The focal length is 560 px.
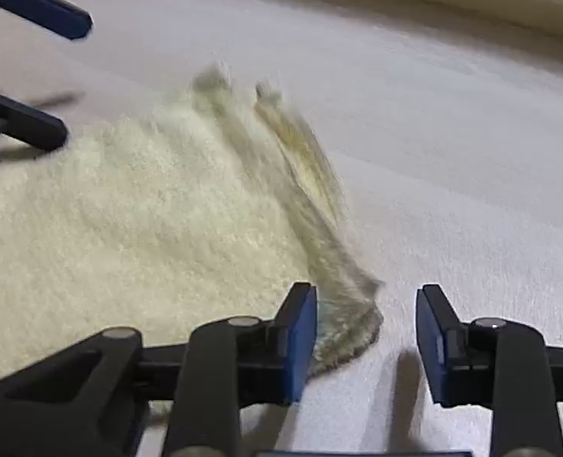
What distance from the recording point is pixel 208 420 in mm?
72

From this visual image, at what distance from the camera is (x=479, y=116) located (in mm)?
262

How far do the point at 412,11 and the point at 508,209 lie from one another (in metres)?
0.191

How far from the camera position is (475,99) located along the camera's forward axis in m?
0.273

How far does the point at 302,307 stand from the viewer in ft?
0.413

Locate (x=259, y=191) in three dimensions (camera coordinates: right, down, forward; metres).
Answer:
(-0.008, -0.014, 0.212)

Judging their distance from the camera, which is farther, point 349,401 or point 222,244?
point 222,244

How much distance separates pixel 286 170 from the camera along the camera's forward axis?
0.213 metres

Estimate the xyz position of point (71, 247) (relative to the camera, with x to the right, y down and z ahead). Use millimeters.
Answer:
(-75, 8, 192)

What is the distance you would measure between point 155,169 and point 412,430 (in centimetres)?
13.7

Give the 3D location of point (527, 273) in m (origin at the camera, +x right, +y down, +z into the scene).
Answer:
(0.089, 0.018, 0.192)

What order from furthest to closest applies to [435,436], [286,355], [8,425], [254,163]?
[254,163]
[435,436]
[286,355]
[8,425]

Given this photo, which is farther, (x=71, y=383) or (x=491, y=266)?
(x=491, y=266)

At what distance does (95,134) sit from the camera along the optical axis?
243mm

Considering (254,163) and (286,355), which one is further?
(254,163)

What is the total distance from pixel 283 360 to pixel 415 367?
8.2cm

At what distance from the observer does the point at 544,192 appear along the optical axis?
0.727ft

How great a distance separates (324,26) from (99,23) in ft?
0.523

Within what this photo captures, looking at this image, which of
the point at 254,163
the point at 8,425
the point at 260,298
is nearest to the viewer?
the point at 8,425

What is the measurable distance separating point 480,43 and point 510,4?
0.043 m

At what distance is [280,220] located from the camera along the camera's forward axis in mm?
203

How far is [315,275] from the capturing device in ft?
0.604

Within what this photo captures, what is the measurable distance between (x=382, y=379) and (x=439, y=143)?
0.123 metres
